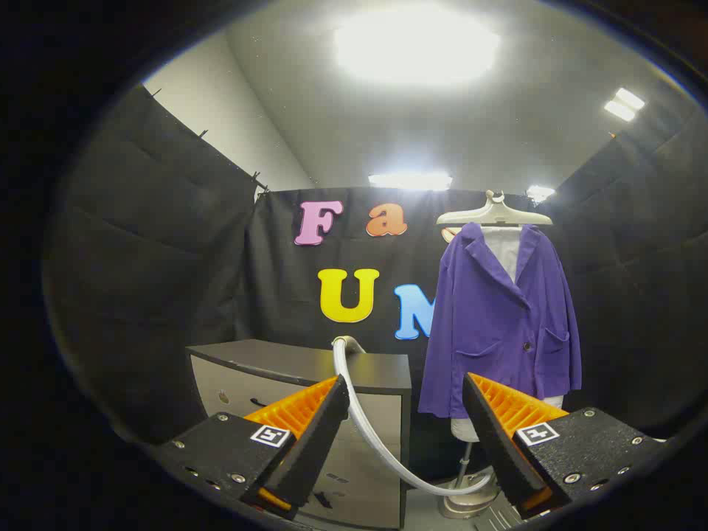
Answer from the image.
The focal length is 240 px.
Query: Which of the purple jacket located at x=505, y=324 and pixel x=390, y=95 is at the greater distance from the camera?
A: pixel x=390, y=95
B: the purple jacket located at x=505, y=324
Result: A
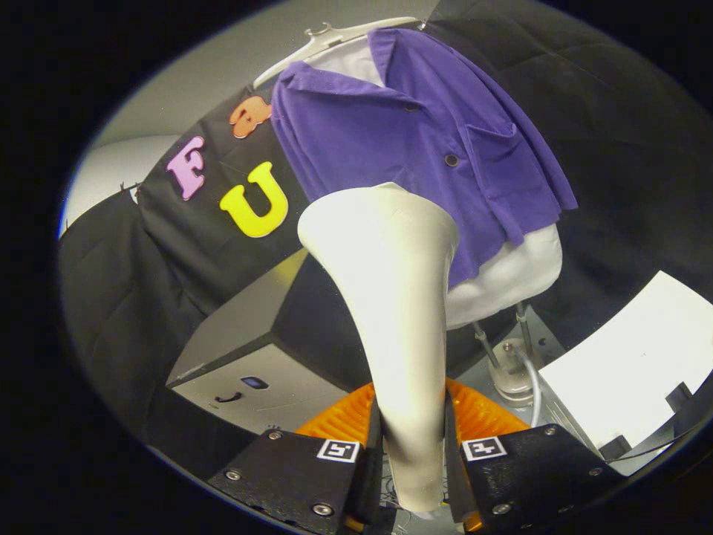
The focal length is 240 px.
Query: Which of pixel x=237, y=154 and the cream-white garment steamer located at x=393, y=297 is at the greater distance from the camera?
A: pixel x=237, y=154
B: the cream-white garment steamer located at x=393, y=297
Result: A
